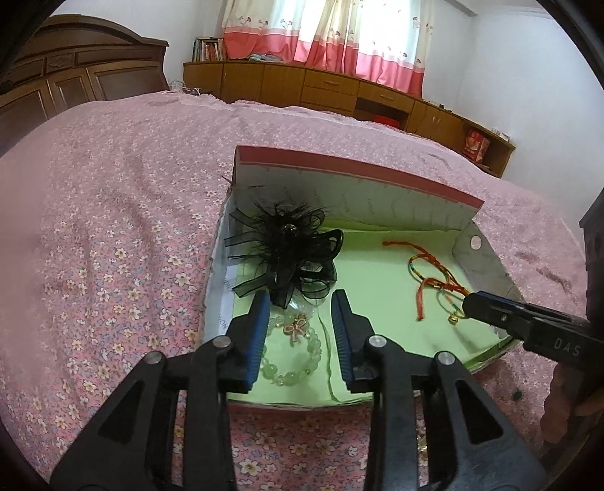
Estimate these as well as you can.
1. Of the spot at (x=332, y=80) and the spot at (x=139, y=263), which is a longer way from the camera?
The spot at (x=332, y=80).
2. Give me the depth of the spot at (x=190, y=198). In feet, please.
Roughly 0.8 feet.
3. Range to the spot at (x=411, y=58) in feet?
Roughly 5.9 feet.
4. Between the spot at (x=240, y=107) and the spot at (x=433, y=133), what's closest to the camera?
The spot at (x=240, y=107).
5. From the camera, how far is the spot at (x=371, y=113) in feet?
Roughly 6.8 feet.
